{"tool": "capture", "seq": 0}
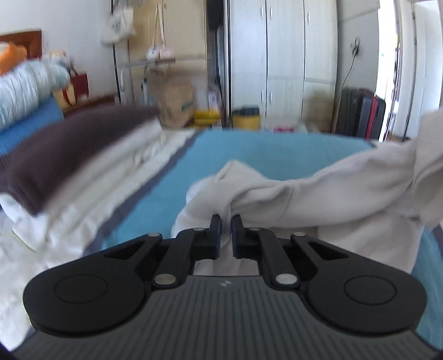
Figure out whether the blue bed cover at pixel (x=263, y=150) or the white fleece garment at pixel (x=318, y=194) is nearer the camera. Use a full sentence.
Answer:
Of the white fleece garment at pixel (x=318, y=194) and the blue bed cover at pixel (x=263, y=150), the camera is closer to the white fleece garment.
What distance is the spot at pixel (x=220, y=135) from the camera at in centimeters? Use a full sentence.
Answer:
The camera is separated from the spot at pixel (x=220, y=135) by 57.8 cm.
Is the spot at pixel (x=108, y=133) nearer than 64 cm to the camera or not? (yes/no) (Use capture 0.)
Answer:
Yes.
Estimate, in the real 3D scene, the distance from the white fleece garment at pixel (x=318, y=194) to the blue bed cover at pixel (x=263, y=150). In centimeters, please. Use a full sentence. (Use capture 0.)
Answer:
Between the white fleece garment at pixel (x=318, y=194) and the blue bed cover at pixel (x=263, y=150), the distance is 34.8 cm.
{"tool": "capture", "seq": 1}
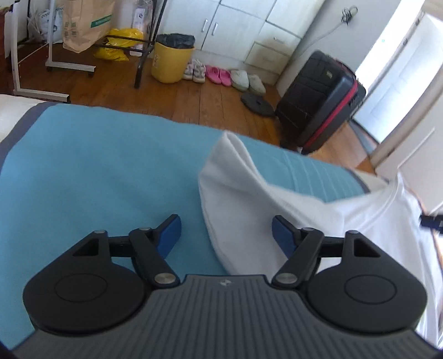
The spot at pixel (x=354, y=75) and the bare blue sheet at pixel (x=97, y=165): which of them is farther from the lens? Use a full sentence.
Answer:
Looking at the spot at pixel (x=354, y=75) and the bare blue sheet at pixel (x=97, y=165), the one further back is the spot at pixel (x=354, y=75).
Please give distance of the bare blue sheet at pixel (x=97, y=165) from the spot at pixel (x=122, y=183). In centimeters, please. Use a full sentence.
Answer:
The distance separating the bare blue sheet at pixel (x=97, y=165) and the spot at pixel (x=122, y=183) is roughly 3.2 cm.
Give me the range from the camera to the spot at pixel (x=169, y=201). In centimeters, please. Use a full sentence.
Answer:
The distance between the lens and the spot at pixel (x=169, y=201) is 17.0 cm.
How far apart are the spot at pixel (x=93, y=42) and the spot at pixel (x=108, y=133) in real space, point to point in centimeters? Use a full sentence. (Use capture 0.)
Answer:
The estimated distance from the spot at pixel (x=108, y=133) to the spot at pixel (x=93, y=42) is 152.2 cm.
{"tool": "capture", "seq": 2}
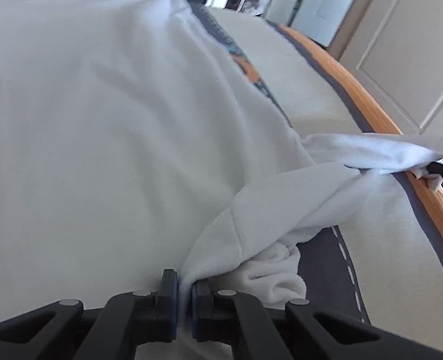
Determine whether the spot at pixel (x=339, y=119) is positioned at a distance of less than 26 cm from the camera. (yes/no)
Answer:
No.
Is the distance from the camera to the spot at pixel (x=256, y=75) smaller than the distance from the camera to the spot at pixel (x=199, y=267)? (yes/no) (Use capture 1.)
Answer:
No.
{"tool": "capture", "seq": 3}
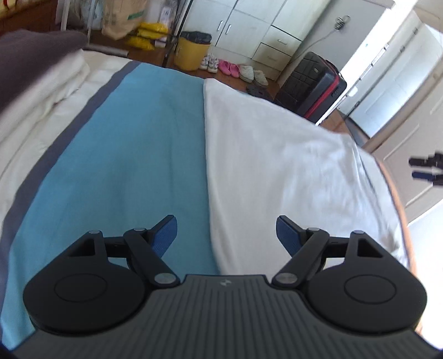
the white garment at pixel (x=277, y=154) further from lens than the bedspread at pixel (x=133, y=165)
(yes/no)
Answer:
Yes.
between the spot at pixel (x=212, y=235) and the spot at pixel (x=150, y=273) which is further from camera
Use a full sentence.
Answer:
Looking at the spot at pixel (x=212, y=235) and the spot at pixel (x=150, y=273), the one further back is the spot at pixel (x=212, y=235).
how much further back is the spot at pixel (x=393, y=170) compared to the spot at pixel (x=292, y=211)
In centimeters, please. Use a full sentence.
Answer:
The depth of the spot at pixel (x=393, y=170) exceeds that of the spot at pixel (x=292, y=211) by 110.6 cm.
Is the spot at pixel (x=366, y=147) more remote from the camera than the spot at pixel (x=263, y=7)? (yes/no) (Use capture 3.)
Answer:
Yes.
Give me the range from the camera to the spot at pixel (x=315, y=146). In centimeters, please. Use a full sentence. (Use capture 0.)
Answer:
The spot at pixel (x=315, y=146) appears at a camera distance of 48.7 cm.
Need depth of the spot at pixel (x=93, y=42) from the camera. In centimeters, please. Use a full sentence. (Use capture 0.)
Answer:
From where the picture was taken, the spot at pixel (x=93, y=42) is about 115.8 cm away.
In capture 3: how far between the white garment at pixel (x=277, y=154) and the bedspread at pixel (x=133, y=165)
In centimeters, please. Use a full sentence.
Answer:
A straight line from the white garment at pixel (x=277, y=154) to the bedspread at pixel (x=133, y=165) would be 25.0 cm long.
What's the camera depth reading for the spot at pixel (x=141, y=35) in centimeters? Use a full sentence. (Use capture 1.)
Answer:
Relative to the camera, the spot at pixel (x=141, y=35) sits at a depth of 102.5 cm.
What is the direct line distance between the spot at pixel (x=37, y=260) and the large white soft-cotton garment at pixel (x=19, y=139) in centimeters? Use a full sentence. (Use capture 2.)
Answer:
The straight-line distance between the spot at pixel (x=37, y=260) and the large white soft-cotton garment at pixel (x=19, y=139) is 8.7 cm.
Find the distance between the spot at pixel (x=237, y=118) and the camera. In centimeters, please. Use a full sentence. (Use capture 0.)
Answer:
The estimated depth of the spot at pixel (x=237, y=118) from the camera is 147.6 cm.
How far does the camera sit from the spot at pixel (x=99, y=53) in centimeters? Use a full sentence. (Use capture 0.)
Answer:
The distance from the camera to the spot at pixel (x=99, y=53) comes out to 125.5 cm.
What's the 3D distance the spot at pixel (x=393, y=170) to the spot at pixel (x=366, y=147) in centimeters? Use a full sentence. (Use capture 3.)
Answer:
Taking depth into account, the spot at pixel (x=393, y=170) and the spot at pixel (x=366, y=147) are 43.2 cm apart.
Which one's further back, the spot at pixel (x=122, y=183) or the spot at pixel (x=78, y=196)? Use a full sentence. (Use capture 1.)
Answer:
Of the spot at pixel (x=122, y=183) and the spot at pixel (x=78, y=196), the more distant from the viewpoint is the spot at pixel (x=122, y=183).
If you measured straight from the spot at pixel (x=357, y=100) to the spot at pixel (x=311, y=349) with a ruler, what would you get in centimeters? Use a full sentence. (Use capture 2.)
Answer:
Going straight from the spot at pixel (x=357, y=100) to the spot at pixel (x=311, y=349) covers 44.9 cm.
